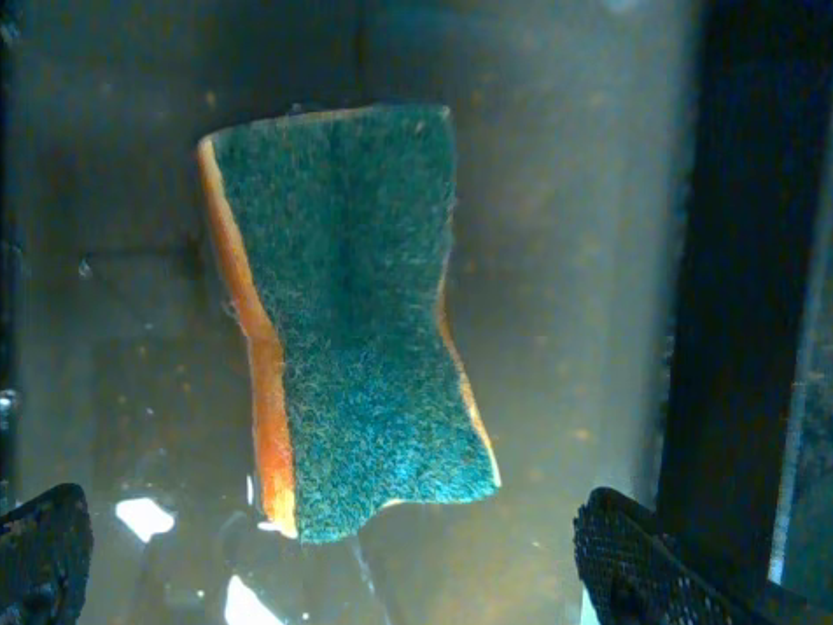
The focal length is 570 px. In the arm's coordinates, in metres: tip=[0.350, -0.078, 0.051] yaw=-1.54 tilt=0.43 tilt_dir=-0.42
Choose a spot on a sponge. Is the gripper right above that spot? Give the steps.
Sponge: pixel (357, 316)
Where the gripper would land: (307, 468)
Gap right in the picture: about 0.011 m
Gap up in the picture: about 0.032 m
Picture right, in the arm's axes = (cos(yaw), sin(yaw)) = (cos(-1.54), sin(-1.54)) = (0.031, -1.000)
Picture up, in the arm's axes = (-sin(yaw), cos(yaw)) = (1.000, 0.031)
Move = gap right * picture right + gap up * picture up = 0.011 * (0.031, -1.000) + 0.032 * (1.000, 0.031) = (0.032, -0.010) m
Goal = tip + move = (0.350, -0.078) + (0.032, -0.010) = (0.382, -0.088) m
Length of the move = sqrt(0.032^2 + (-0.010)^2) = 0.034 m
Lined up (within 0.02 m)? 0.034 >= 0.02, so no
